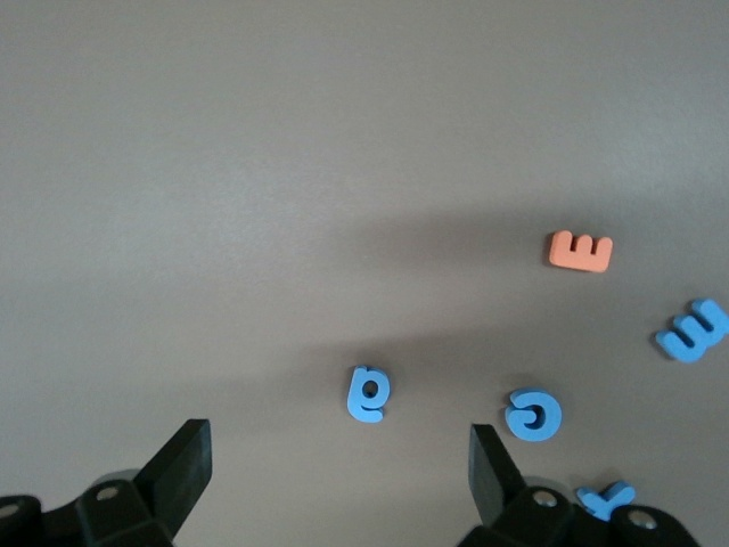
Which one is less deep in the scene, the spot at (707, 177) or the spot at (124, 525)? The spot at (124, 525)
For my depth test, please say which of the spot at (319, 517) and the spot at (172, 439) is the farther object. The spot at (319, 517)
If you stretched a string from the spot at (535, 92) straight to the spot at (124, 525), how long would it be? 26.9 centimeters
What's the distance to the spot at (440, 486) from the camera position? 28.1 centimeters
What's the distance from my viewpoint to the spot at (535, 92)? 25.1 centimeters
